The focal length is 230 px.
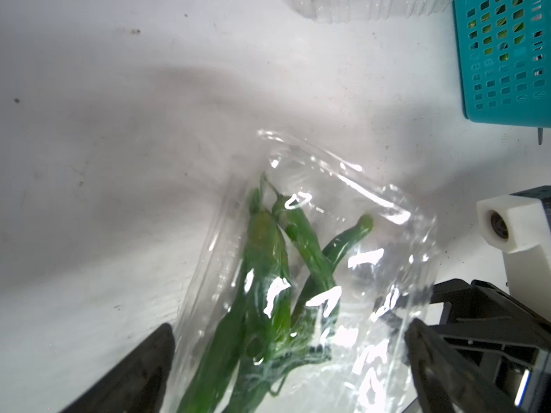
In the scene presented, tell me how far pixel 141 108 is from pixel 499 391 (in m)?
0.177

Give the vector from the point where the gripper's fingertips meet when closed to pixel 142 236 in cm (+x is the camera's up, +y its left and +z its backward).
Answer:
(3.3, 8.0, -3.9)

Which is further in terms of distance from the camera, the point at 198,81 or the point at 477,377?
the point at 198,81

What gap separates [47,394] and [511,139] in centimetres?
58.1

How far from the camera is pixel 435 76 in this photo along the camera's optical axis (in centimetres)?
24.7

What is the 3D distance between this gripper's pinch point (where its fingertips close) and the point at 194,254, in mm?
80

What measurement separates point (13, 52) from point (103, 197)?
66 mm

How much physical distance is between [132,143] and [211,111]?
4.7 cm

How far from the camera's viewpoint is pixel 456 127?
0.276m

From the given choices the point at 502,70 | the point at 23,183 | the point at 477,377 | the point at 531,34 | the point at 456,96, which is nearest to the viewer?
the point at 477,377

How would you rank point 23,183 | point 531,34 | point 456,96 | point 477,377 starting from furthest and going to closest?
point 456,96
point 531,34
point 23,183
point 477,377

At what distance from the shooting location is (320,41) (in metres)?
0.174

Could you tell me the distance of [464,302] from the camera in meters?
0.186

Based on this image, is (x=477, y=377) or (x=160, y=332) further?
(x=160, y=332)

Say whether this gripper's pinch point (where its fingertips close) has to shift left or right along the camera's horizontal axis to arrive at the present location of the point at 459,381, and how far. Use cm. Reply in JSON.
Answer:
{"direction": "right", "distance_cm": 4.9}

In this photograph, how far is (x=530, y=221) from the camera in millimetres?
139

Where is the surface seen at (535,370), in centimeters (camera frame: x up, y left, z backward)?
(-8.6, -14.6, -12.4)

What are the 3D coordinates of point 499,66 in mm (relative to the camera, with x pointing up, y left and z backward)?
(138, -236, -230)

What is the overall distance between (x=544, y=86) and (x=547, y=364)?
0.759 feet

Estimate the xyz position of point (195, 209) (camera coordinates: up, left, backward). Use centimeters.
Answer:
(-0.2, 4.9, -14.6)

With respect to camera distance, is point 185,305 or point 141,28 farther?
point 185,305

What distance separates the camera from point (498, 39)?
0.730 ft

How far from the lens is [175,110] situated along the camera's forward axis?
0.444 ft

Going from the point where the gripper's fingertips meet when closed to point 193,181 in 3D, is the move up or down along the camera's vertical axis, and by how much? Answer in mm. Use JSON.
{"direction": "up", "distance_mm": 63}

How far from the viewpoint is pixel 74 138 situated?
0.118 m

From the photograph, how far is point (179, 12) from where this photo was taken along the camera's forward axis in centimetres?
13.1

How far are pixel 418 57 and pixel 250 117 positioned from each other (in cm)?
20.2
